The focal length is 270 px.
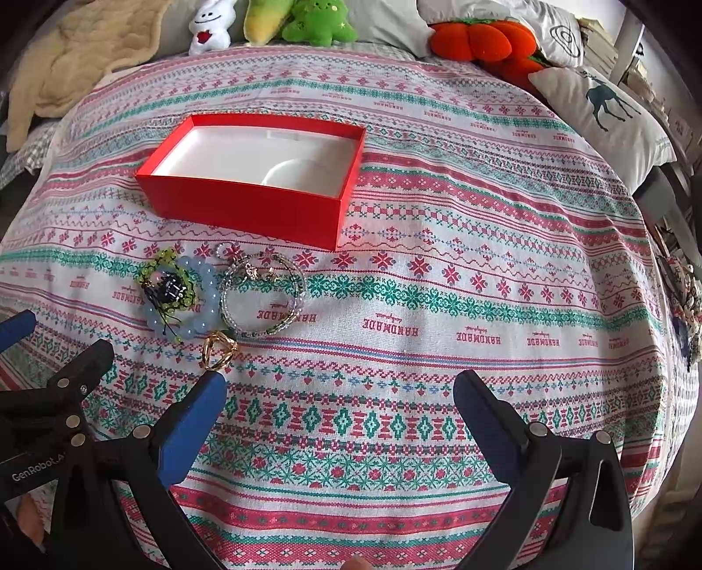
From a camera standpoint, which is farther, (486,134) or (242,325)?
(486,134)

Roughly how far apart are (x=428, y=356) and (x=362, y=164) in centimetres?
20.1

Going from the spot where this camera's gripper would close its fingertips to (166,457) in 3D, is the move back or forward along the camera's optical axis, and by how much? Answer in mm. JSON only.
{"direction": "back", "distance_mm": 75}

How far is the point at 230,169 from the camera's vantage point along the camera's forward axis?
0.196 m

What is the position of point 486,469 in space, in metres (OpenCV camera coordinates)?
(0.103, 0.124, 0.144)

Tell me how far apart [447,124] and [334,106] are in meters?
0.165

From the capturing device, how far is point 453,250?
0.223 metres

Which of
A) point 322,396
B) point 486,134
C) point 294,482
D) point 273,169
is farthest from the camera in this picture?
point 486,134

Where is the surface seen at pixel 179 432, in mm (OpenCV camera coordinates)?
(-51, 42, 64)

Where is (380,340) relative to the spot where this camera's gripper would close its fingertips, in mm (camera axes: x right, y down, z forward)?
(25, -6, 58)

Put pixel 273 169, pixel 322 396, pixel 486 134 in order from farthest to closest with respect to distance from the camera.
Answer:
pixel 486 134, pixel 273 169, pixel 322 396

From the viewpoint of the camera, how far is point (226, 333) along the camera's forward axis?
0.180 metres

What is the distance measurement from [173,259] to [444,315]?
0.223 meters

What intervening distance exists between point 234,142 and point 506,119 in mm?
408

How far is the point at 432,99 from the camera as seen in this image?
318 mm

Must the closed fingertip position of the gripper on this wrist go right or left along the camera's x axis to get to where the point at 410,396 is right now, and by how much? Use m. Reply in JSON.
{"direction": "right", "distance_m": 0.044}

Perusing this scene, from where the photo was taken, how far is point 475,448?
15.2 cm

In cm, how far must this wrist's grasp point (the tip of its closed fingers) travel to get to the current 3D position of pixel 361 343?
5.6

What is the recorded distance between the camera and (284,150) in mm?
209

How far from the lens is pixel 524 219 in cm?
25.5

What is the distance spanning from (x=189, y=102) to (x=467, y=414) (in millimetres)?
513

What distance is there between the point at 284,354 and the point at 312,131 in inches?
7.63

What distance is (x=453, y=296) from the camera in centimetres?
20.6

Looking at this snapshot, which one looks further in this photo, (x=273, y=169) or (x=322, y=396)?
(x=273, y=169)

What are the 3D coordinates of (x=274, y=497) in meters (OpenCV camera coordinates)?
(-0.041, 0.118, 0.123)

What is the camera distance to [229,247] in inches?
8.21

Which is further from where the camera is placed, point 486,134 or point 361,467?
point 486,134
